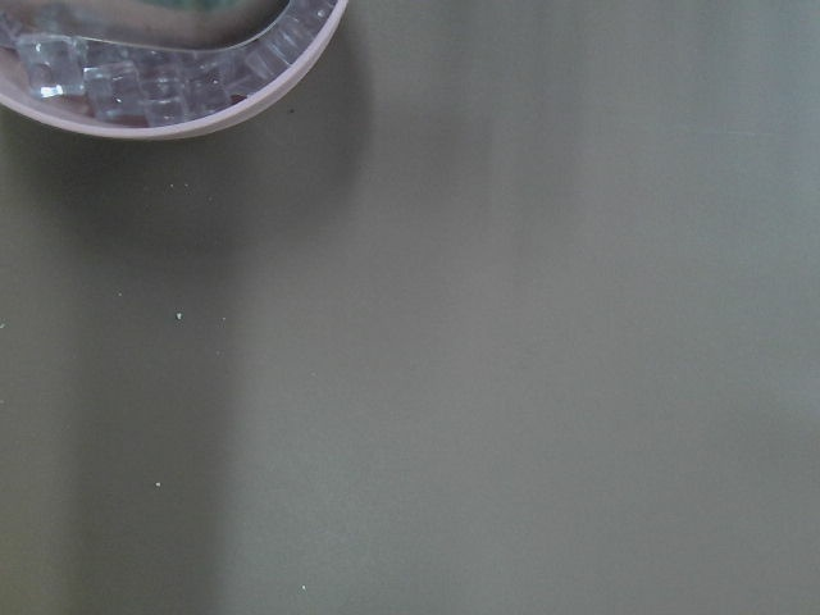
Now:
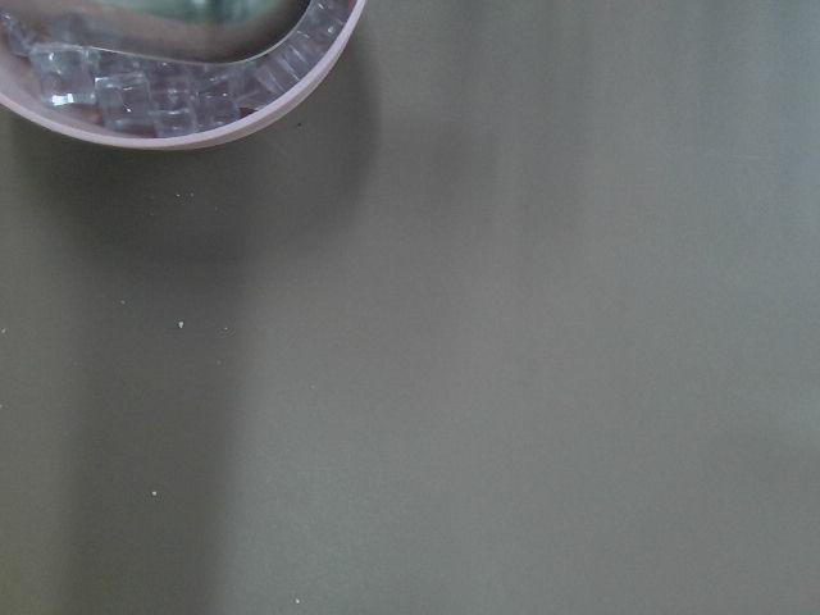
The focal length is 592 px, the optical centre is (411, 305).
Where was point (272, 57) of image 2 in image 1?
[261, 42]
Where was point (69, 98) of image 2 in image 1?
[58, 89]
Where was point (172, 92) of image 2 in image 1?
[162, 81]
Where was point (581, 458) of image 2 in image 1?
[582, 439]
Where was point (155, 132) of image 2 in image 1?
[146, 122]
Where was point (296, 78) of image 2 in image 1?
[287, 63]
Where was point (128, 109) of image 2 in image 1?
[118, 99]
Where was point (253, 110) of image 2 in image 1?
[244, 97]
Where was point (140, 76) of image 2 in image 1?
[129, 65]
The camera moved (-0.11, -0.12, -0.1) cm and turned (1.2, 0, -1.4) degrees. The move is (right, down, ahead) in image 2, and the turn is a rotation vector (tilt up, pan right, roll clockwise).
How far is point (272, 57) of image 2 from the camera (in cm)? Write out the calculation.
Same point in image 1: (261, 42)
Lens distortion: small
Corrected for the turn = (261, 42) rotated by (-1.2, 0, 1.4) degrees = (269, 53)
Disparity in y = 53 - 57 = -4 px, too small to triangulate
Depth by eye ~ 26.5 cm
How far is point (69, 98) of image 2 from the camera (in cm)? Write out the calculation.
Same point in image 1: (58, 89)
Lens distortion: small
Corrected for the turn = (58, 89) rotated by (-1.2, 0, 1.4) degrees = (66, 94)
Disparity in y = 94 - 98 = -4 px, too small to triangulate
Depth by eye ~ 27.2 cm
